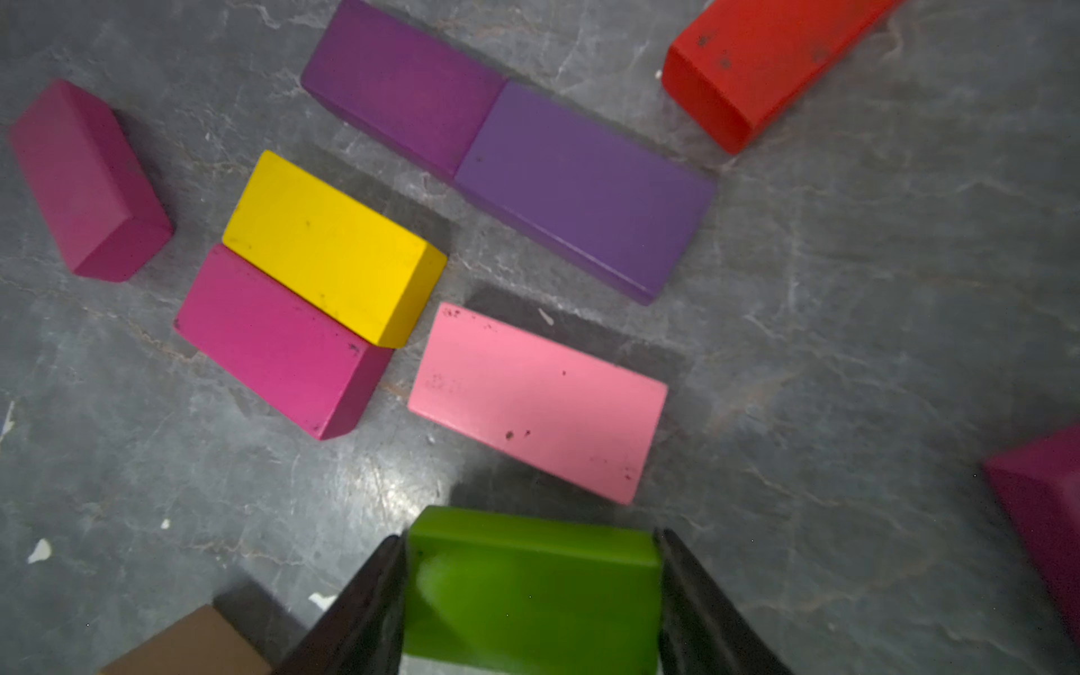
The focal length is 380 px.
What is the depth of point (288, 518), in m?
0.119
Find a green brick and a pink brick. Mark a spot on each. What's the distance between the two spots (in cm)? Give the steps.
Green brick: pixel (532, 597), depth ~ 8.6 cm
Pink brick: pixel (538, 403), depth ~ 9.3 cm
Difference across the image ~ 4.0 cm
Depth difference = 9.3 - 8.6 = 0.7 cm
Straight-line distance = sqrt(difference across the image**2 + depth difference**2) = sqrt(4.0**2 + 0.7**2) = 4.1 cm
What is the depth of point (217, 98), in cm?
13.5
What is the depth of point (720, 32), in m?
0.091
